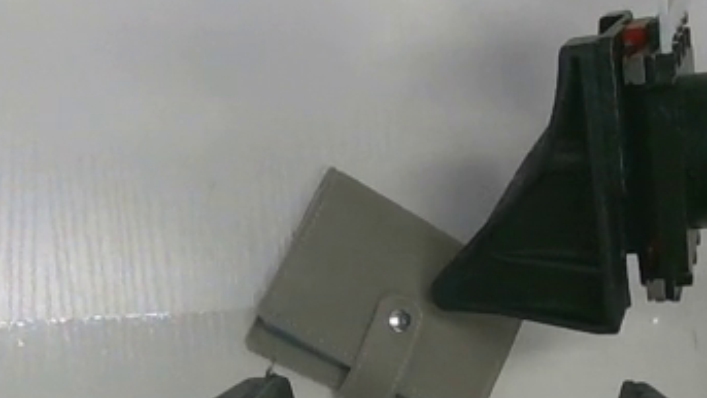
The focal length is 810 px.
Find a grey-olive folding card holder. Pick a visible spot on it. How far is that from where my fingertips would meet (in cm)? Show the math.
Where the fingertips would meet: at (450, 389), depth ≈ 15.0 cm
Grey-olive folding card holder: at (351, 320), depth ≈ 33.8 cm
Forward = object depth - fingertip depth = 33.8 - 15.0 = 18.8 cm
Right of the fingertips ≈ -4.7 cm
Down from the fingertips ≈ -0.8 cm
Straight-line distance = √(forward² + right² + down²) = √(18.8² + (-4.7)² + (-0.8)²) = 19.4 cm
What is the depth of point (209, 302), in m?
0.31
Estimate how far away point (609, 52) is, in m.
0.25
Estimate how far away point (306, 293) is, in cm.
32.9
